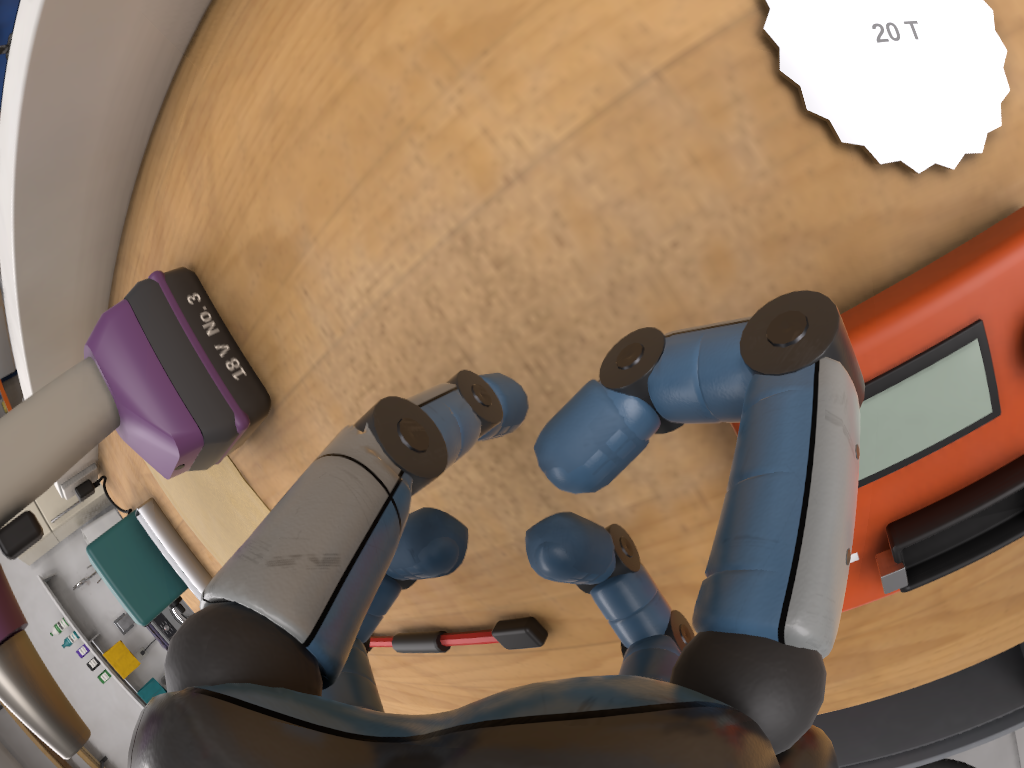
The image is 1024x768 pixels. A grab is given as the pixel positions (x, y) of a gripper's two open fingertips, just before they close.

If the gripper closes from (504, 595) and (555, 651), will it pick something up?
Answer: No

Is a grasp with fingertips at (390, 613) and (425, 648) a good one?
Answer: No

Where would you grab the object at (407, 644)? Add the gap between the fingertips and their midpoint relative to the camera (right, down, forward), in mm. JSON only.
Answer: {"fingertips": [[446, 620], [474, 648]], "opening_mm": 30, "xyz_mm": [-33, 162, 270]}

